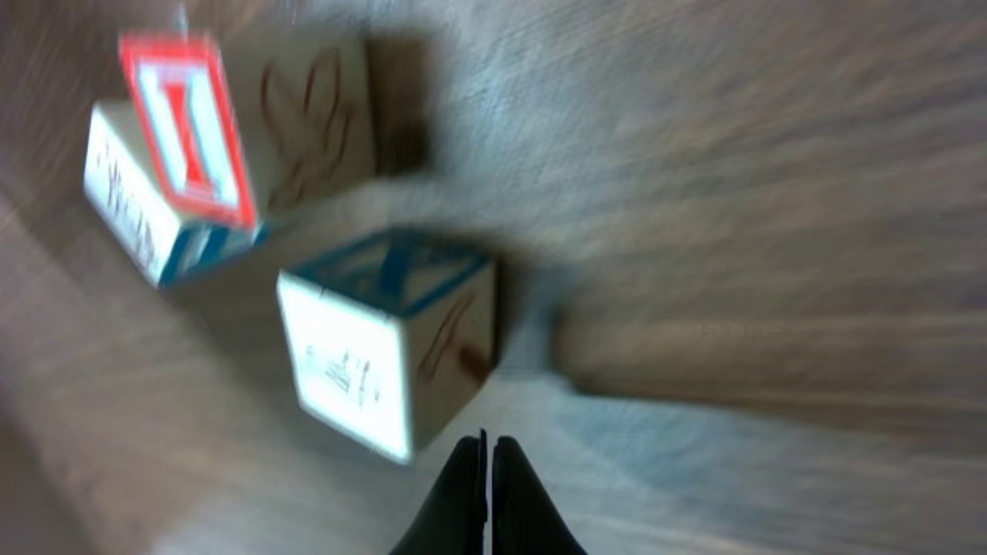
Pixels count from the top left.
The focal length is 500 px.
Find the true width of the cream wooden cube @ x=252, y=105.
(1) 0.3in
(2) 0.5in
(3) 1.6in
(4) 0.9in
(3)

